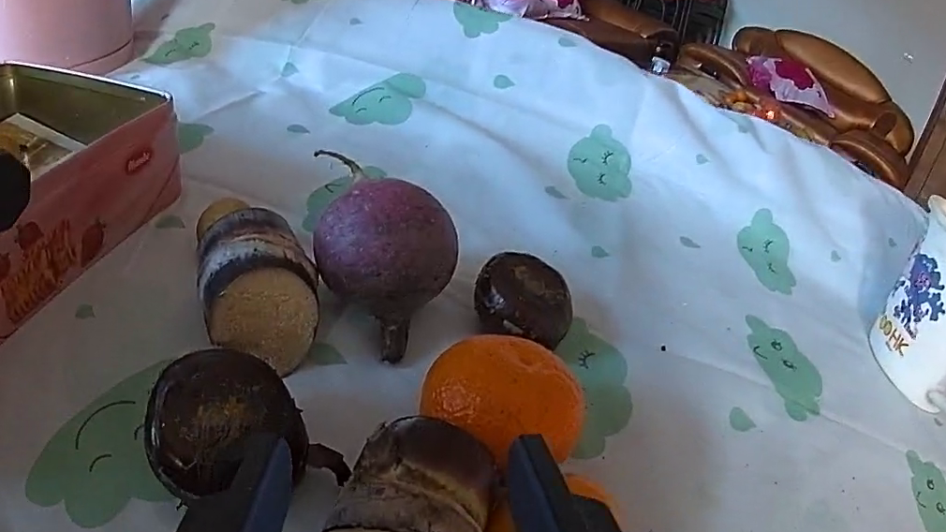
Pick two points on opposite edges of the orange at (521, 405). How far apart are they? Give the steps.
True size ~ 4.6 cm
Edge pixels: (441, 353), (577, 441)
Size in pixels = sqrt((577 - 441)**2 + (441 - 353)**2) = 162 px
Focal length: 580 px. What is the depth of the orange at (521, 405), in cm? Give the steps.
Depth = focal length * true size / size in pixels = 580 * 4.6 / 162 = 16.5 cm
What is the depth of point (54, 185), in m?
0.176
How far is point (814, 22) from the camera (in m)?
2.811
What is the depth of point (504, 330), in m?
0.201
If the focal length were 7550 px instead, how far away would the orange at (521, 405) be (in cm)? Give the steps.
Depth = focal length * true size / size in pixels = 7550 * 4.6 / 162 = 214.4 cm
